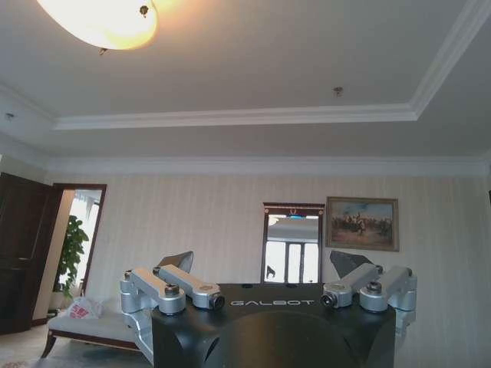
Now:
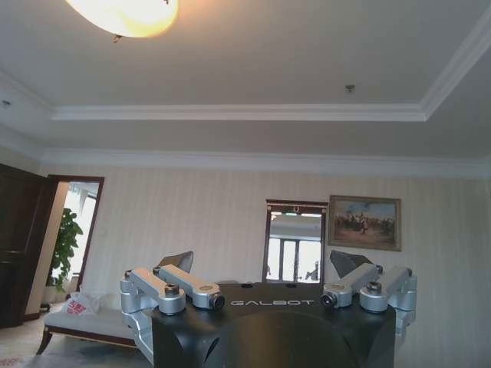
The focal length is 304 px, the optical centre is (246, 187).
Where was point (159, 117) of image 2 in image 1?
[155, 125]
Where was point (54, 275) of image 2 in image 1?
[61, 281]
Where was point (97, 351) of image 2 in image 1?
[99, 354]
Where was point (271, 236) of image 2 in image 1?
[269, 239]
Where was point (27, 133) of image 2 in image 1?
[32, 143]
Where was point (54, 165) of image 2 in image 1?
[59, 174]
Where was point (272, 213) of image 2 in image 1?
[270, 216]
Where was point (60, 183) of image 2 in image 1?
[64, 191]
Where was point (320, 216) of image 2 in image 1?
[317, 218]
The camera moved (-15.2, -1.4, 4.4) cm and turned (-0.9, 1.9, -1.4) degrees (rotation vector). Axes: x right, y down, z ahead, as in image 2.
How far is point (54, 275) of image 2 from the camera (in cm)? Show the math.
Same point in image 1: (61, 281)
Lens distortion: small
Without the rotation = (61, 281) rotated by (0.9, -1.9, 1.4) degrees = (46, 273)
Shift in x = 46 - 54 = -8 px, too small to triangulate
Depth by eye: about 469.5 cm
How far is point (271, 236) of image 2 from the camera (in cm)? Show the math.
Same point in image 1: (269, 239)
Lens distortion: small
Without the rotation = (269, 239) rotated by (0.9, -1.9, 1.4) degrees = (258, 234)
Shift in x = 258 - 271 = -13 px
Pixels from centre = 258 - 246 = 12 px
Depth = (focal length * move right - pixels from centre * move ahead) / shift = (304 * (-15.2) - 12 * 4.4) / (-13) = (-4620.8 - 52.8) / (-13) = -4673.6 / (-13) = 359.5 cm
